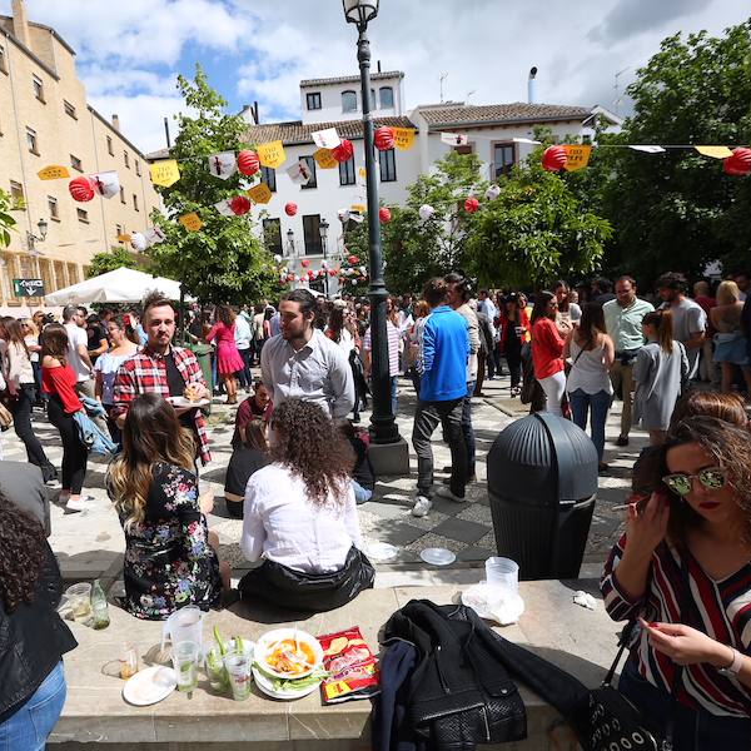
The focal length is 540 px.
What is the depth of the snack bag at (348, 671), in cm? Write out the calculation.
Endpoints: (349, 628), (349, 701)
Physical size ~ 31.8 cm
Size in the image = 701 - 628 = 73 px
Depth = focal length * physical size / size in the image = 540 * 31.8 / 73 = 235.2 cm
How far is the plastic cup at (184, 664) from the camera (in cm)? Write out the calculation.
Endpoints: (188, 640), (184, 692)
Physical size ~ 22.5 cm
Size in the image = sqrt((188 - 184)**2 + (692 - 640)**2) = 52 px
Depth = focal length * physical size / size in the image = 540 * 22.5 / 52 = 233.7 cm
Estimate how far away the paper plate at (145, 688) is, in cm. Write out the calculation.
Endpoints: (121, 696), (176, 676)
Physical size ~ 25.4 cm
Size in the image = sqrt((176 - 121)**2 + (696 - 676)**2) = 59 px
Depth = focal length * physical size / size in the image = 540 * 25.4 / 59 = 232.5 cm
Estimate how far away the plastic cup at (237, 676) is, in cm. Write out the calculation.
Endpoints: (236, 652), (239, 700)
Physical size ~ 20.0 cm
Size in the image = sqrt((239 - 236)**2 + (700 - 652)**2) = 48 px
Depth = focal length * physical size / size in the image = 540 * 20.0 / 48 = 225.0 cm
